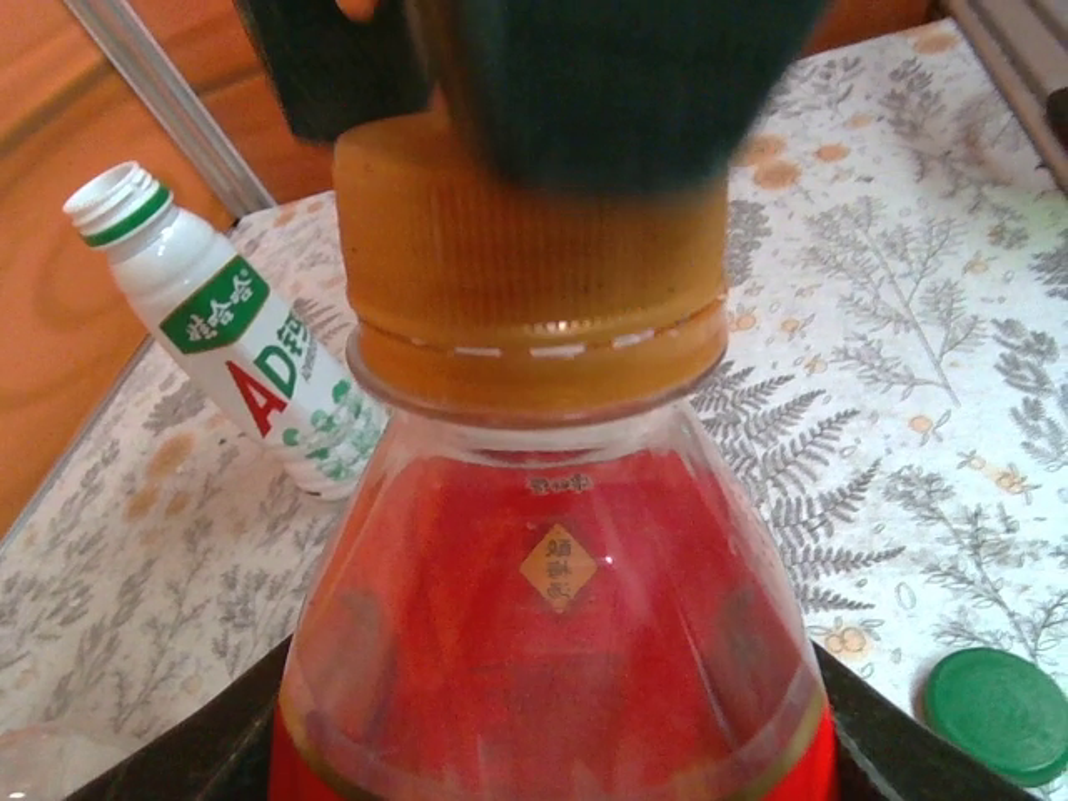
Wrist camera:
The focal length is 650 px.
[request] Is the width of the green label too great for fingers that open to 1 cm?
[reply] yes
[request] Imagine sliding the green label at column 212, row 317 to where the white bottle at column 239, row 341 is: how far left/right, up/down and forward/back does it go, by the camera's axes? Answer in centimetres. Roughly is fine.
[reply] right 1 cm / down 1 cm / forward 1 cm
